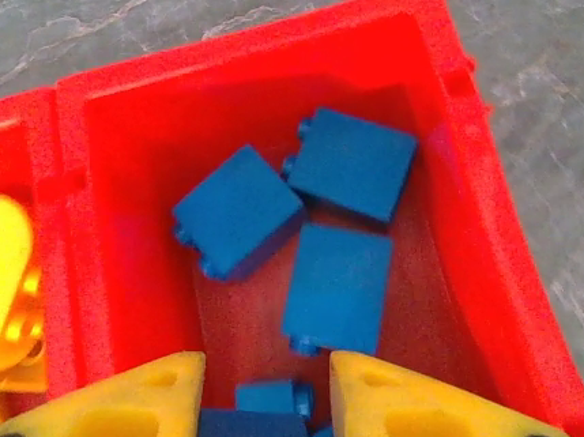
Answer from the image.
[request] Along the viewing direction, how far away is the smooth blue brick located at (281,396)? Answer in a sentence.
[reply] It's 0.174 metres away.
[request] How far off is the blue lego located at (237,217) from the smooth blue brick located at (281,396)? Tell me briefly.
[reply] Approximately 0.062 metres.
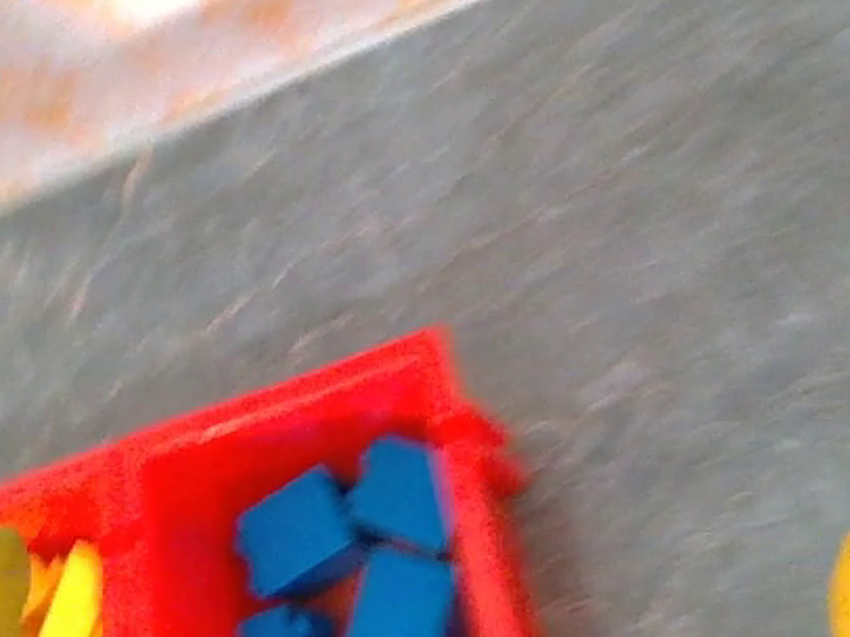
[request] Along the viewing direction, how far away is the blue brick located at (405,635)? Answer in a sentence.
[reply] It's 0.264 metres away.
[request] How far off is the blue lego located at (298,541) from the blue brick located at (405,635)? Tell me briefly.
[reply] Approximately 0.052 metres.
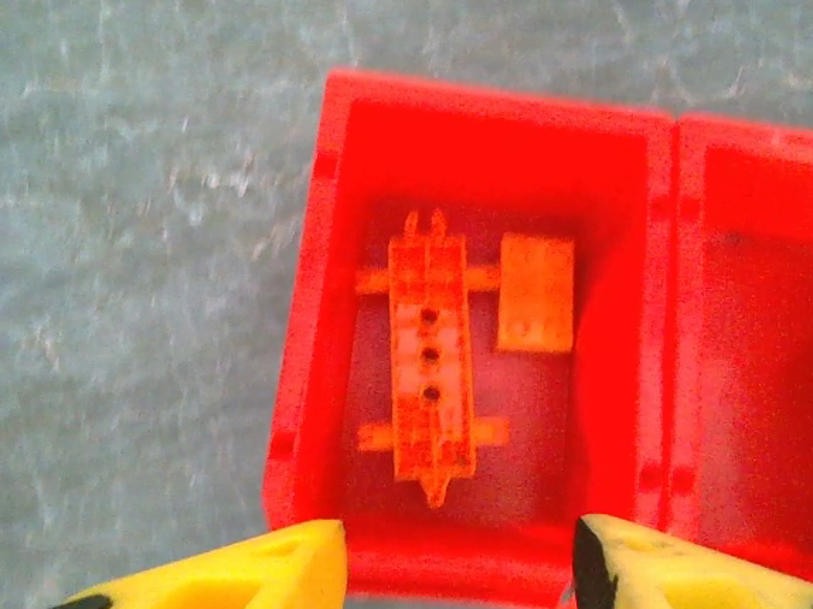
[request] Along the viewing direction, how far away is the orange lego located at (536,264)? Answer in a sentence.
[reply] It's 0.240 metres away.
